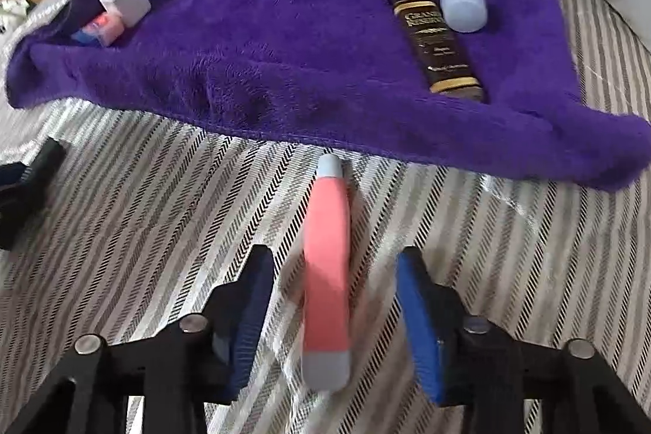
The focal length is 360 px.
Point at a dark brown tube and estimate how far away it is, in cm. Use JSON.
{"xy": [436, 46], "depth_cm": 15.5}
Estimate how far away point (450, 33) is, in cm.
16.0
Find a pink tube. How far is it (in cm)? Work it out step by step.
Pixel: (326, 275)
Endpoints: (304, 273), (350, 274)
Apparent span = √((350 - 304)² + (274 - 273)²) = 46 px
Actual span ≈ 1.6 cm
Distance from the camera = focal length · actual span / apparent span = 360 · 1.6 / 46 = 12.5 cm
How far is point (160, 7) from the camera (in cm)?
22.1
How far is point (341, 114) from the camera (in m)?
0.13
